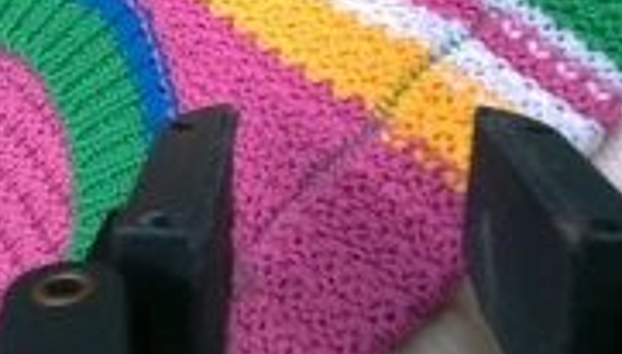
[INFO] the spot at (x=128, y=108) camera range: 14 cm.
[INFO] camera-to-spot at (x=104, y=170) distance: 13 cm.
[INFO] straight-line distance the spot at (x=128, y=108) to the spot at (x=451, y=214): 7 cm.
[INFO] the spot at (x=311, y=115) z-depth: 13 cm.
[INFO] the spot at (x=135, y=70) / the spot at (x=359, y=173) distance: 5 cm.
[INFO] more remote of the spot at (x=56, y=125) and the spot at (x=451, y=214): The spot at (x=56, y=125).
